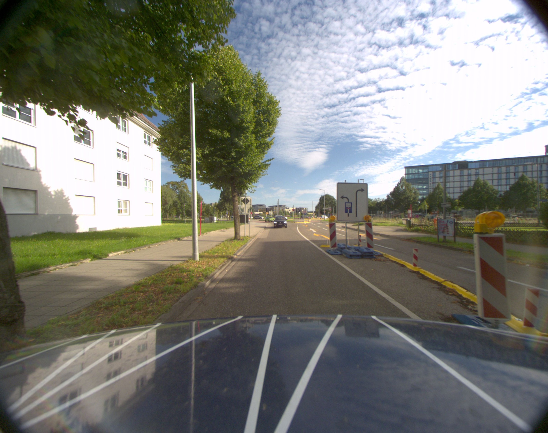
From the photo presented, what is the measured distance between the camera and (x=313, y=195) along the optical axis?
7964 mm

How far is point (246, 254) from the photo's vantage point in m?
8.59

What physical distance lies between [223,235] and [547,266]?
15.8 meters

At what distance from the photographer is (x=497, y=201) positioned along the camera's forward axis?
185 feet

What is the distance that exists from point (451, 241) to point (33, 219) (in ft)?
82.2

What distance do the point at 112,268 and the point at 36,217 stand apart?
38.2 feet

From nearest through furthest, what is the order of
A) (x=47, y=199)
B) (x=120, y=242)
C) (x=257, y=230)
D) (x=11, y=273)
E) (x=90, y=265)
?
(x=11, y=273) → (x=90, y=265) → (x=120, y=242) → (x=47, y=199) → (x=257, y=230)

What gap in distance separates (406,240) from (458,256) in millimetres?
4149

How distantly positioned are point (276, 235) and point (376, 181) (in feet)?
35.0

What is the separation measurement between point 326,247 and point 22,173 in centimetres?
1786

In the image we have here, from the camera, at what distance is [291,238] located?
14368mm

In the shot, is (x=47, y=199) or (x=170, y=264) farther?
(x=47, y=199)

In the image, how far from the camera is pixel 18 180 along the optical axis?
11.1 m

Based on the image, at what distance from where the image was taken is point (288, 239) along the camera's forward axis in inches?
551

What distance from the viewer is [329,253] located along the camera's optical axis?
8047 millimetres

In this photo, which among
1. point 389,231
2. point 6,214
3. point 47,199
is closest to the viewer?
point 6,214

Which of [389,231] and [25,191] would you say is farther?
[389,231]

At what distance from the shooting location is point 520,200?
5563 centimetres

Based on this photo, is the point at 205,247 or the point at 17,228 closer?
the point at 205,247

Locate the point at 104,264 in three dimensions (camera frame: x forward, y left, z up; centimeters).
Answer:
(630, 558, -149)

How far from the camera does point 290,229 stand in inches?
929

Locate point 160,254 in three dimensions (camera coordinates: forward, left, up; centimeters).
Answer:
(807, 481, -149)

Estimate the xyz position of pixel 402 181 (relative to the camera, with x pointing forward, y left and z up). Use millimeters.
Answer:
(66664, -44147, 12994)
